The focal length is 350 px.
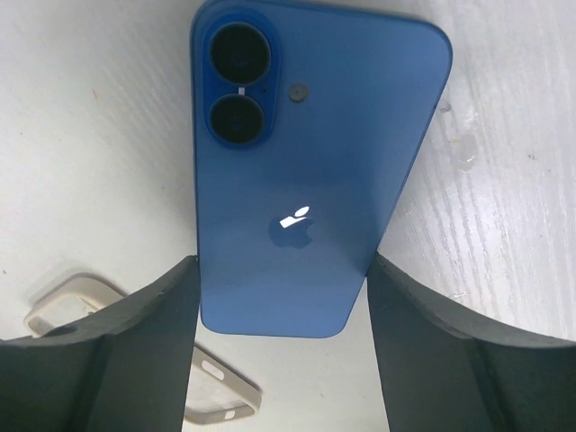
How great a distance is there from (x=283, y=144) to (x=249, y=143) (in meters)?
0.010

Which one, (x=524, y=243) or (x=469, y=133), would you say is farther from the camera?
(x=524, y=243)

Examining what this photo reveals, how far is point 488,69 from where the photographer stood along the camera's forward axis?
0.100m

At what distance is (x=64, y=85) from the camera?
4.73 inches

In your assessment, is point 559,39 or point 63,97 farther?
point 63,97

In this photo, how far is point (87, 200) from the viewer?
0.502 ft

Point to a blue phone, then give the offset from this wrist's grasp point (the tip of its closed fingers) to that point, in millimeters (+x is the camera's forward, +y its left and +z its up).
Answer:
(307, 162), offset (-36, -7, 36)

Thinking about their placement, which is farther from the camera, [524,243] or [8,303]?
[8,303]

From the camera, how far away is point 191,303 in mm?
120

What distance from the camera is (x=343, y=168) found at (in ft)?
0.376

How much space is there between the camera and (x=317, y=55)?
92mm

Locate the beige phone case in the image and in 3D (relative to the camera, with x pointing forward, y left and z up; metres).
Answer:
[230, 401], at (0.256, 0.043, -0.133)

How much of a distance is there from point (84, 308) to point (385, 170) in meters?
0.189

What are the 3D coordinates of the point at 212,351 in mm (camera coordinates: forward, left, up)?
(217, 47, -81)

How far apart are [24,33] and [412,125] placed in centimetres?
12.5

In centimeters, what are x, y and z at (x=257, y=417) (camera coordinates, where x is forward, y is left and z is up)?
(26.9, 2.4, -15.1)

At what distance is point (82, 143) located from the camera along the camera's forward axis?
5.29 inches

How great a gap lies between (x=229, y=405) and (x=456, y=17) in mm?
271

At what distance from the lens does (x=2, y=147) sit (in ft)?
0.461
